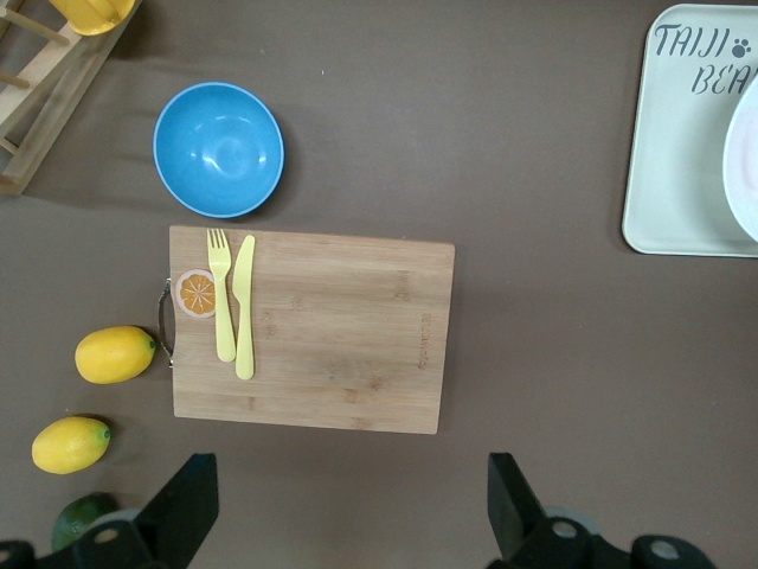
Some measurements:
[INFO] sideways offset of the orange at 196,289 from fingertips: 0.208 m to the left
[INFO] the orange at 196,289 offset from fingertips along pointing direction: 0.373 m
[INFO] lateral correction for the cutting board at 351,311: left
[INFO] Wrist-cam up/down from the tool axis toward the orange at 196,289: up
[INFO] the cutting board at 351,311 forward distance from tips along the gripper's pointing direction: 0.379 m
